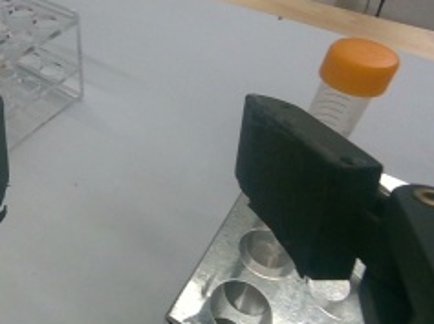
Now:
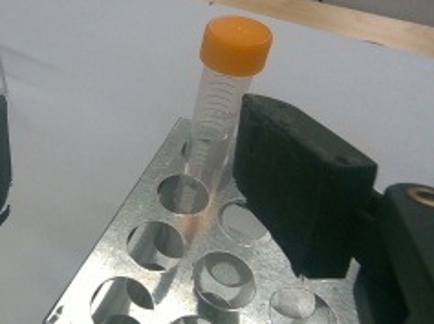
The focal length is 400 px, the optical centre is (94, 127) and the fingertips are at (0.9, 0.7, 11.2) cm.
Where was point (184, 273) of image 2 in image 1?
[297, 283]
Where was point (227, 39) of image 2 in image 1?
[355, 61]
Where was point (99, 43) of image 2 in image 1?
[169, 53]
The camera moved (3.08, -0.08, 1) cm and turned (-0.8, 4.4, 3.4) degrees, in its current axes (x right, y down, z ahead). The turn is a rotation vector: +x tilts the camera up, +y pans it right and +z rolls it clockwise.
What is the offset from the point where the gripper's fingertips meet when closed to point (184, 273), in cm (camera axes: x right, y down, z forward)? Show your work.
In image 1: (297, 283)
Lens distortion: small
Without the rotation = (297, 283) rotated by (0.8, -4.4, -3.4) degrees = (267, 260)
Disparity in x = 267 - 184 = 83 px
Pixels from centre = 267 - 94 = 173 px
Depth = (focal length * move right - pixels from centre * move ahead) / disparity = (400 * 3.08 - 173 * 1) / 83 = (1232 - 173) / 83 = 1059 / 83 = 12.8 cm
Right of the camera = (x - centre x) * depth / focal length = (184 - 94) * 12.8 / 400 = 2.9 cm
Down from the camera = (y - centre y) * depth / focal length = (273 - 127) * 12.8 / 400 = 4.7 cm
Offset = (right, down, depth) - fingertips = (2.9, 4.7, 12.8) - (0.9, 0.7, 11.2) = (2.0, 4.0, 1.6) cm
If I closed now, would that point be between the fingertips? no
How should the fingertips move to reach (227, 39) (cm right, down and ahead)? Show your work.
In image 1: (355, 61)
Lens distortion: small
Without the rotation = (355, 61) rotated by (0.8, -4.4, -3.4) degrees = (310, 44)
Disparity in x = 310 - 227 = 83 px
Pixels from centre = 310 - 94 = 216 px
Depth = (focal length * move right - pixels from centre * move ahead) / disparity = (400 * 3.08 - 216 * 1) / 83 = (1232 - 216) / 83 = 1016 / 83 = 12.2 cm
Right of the camera = (x - centre x) * depth / focal length = (227 - 94) * 12.2 / 400 = 4.1 cm
Down from the camera = (y - centre y) * depth / focal length = (39 - 127) * 12.2 / 400 = -2.7 cm
Offset = (right, down, depth) - fingertips = (4.1, -2.7, 12.2) - (0.9, 0.7, 11.2) = (3.2, -3.4, 1.0) cm
If I closed now, would that point be between the fingertips? no
